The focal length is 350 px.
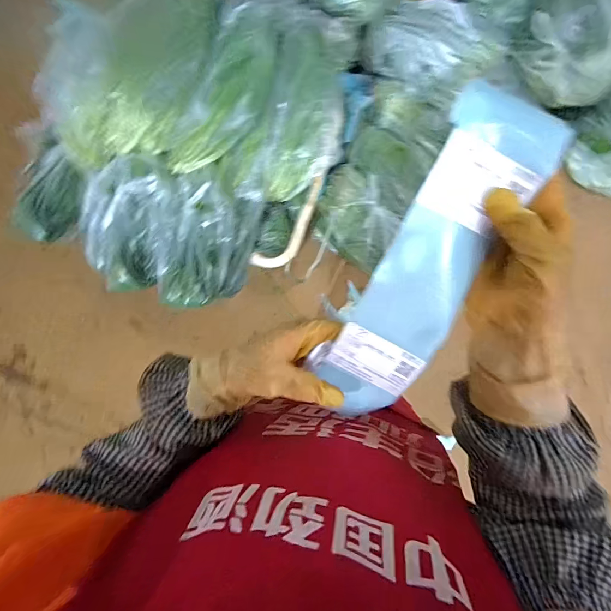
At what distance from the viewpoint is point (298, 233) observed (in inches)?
35.99

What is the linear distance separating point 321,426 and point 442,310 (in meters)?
0.155

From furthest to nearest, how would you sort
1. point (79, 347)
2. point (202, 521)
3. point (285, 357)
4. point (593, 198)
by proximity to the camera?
point (79, 347) > point (593, 198) > point (285, 357) > point (202, 521)

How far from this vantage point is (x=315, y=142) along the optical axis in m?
0.919

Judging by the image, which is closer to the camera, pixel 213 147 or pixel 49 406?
pixel 213 147

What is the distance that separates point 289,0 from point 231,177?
66.7 centimetres

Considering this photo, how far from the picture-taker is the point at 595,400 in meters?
1.268

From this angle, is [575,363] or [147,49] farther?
[575,363]

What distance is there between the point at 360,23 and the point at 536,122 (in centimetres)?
65.9

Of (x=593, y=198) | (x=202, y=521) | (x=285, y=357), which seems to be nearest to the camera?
(x=202, y=521)

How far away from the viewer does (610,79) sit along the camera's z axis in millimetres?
1122

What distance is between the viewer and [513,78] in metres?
1.145

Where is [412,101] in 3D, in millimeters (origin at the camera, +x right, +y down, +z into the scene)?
(336, -638, 1092)

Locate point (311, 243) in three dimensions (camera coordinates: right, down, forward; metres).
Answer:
(0.020, -0.218, 1.226)

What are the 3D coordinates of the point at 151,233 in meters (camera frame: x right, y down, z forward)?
(-0.386, -0.182, 0.876)

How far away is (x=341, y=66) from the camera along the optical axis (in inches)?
46.37

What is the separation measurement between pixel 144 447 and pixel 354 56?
1328 millimetres

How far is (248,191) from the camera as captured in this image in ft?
3.015

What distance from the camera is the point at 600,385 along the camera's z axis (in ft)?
4.151

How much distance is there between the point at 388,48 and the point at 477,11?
0.329 meters

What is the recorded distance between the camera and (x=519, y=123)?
1165 mm

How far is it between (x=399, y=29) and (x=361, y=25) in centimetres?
12.9

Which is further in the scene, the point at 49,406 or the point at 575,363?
the point at 49,406
